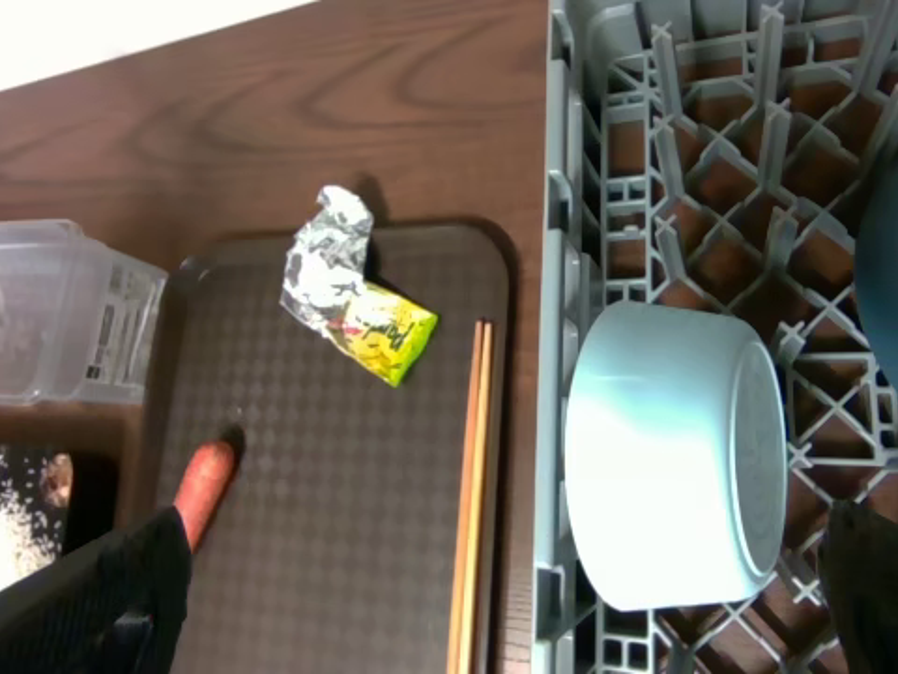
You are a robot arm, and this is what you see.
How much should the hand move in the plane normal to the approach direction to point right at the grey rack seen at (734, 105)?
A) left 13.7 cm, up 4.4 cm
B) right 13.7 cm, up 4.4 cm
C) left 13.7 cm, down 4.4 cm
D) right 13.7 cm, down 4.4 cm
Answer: B)
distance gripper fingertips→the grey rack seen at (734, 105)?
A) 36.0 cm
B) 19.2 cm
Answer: A)
